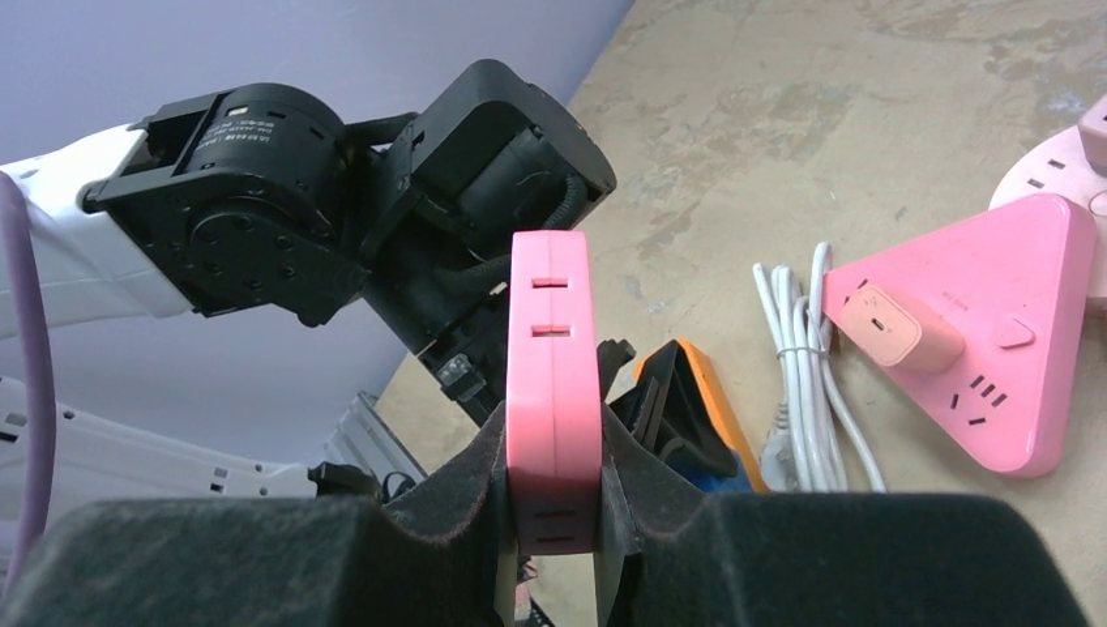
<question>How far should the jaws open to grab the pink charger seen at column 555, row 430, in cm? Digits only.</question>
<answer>1.6</answer>
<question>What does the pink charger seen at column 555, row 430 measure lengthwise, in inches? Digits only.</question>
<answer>2.6</answer>
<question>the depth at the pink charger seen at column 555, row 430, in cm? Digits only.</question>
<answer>9.5</answer>
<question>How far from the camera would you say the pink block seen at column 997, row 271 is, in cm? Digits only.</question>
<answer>27.6</answer>
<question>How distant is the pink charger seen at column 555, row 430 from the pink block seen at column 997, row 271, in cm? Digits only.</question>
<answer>28.4</answer>
